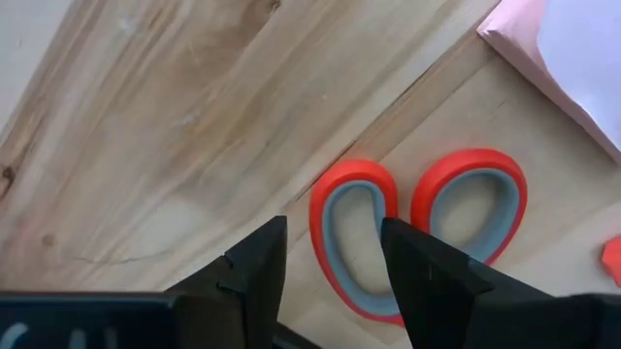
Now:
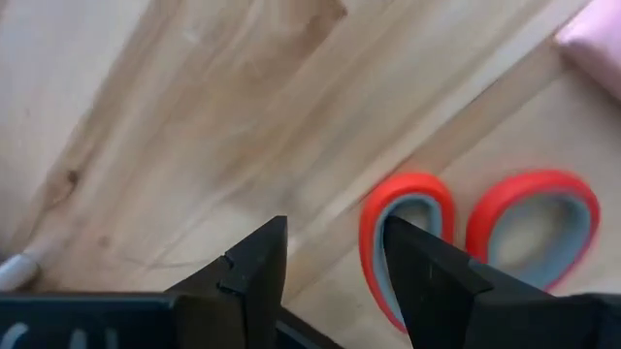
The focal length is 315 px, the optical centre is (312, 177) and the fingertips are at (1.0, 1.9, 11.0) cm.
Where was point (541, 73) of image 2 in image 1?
[469, 62]
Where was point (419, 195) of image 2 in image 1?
[363, 181]
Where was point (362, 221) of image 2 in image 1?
[310, 209]
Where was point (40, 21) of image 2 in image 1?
out of view
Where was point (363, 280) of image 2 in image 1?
[317, 266]
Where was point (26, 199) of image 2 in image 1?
out of view
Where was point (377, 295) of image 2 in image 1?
[333, 281]
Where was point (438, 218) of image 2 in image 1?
[382, 203]
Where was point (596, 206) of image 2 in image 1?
[523, 183]
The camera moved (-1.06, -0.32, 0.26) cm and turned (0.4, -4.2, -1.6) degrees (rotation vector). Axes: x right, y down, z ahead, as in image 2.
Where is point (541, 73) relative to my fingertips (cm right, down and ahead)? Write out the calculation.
Match in image 1: (469, 62)
Lens distortion: small
With the camera's turn undone = (469, 62) rotated by (-0.4, 4.2, 1.6) degrees = (502, 65)
Parallax in x = 502 - 541 = -39 px
Pixels from centre = 502 - 312 = 190 px
Depth = (focal length * move right - pixels from centre * move ahead) / parallax = (315 * (-1.06) - 190 * 0.26) / (-39) = (-333.9 - 49.4) / (-39) = -383.3 / (-39) = 9.8 cm
Right of the camera = (x - centre x) * depth / focal length = (541 - 312) * 9.8 / 315 = 7.1 cm
Down from the camera = (y - centre y) * depth / focal length = (73 - 177) * 9.8 / 315 = -3.2 cm
Offset = (right, down, depth) - fingertips = (7.1, -3.2, 9.8) - (1.0, 1.9, 11.0) = (6.1, -5.1, -1.2) cm
Between the fingers? no
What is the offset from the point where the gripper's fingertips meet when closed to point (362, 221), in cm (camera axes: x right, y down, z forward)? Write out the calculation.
Match in image 1: (310, 209)
Lens distortion: small
With the camera's turn undone = (310, 209) rotated by (-0.4, 4.2, 1.6) degrees = (332, 212)
Parallax in x = 332 - 362 = -30 px
Pixels from centre = 332 - 312 = 20 px
Depth = (focal length * move right - pixels from centre * move ahead) / parallax = (315 * (-1.06) - 20 * 0.26) / (-30) = (-333.9 - 5.2) / (-30) = -339.1 / (-30) = 11.3 cm
Right of the camera = (x - centre x) * depth / focal length = (362 - 312) * 11.3 / 315 = 1.8 cm
Down from the camera = (y - centre y) * depth / focal length = (221 - 177) * 11.3 / 315 = 1.6 cm
Offset = (right, down, depth) - fingertips = (1.8, 1.6, 11.3) - (1.0, 1.9, 11.0) = (0.8, -0.3, 0.3) cm
Between the fingers? yes
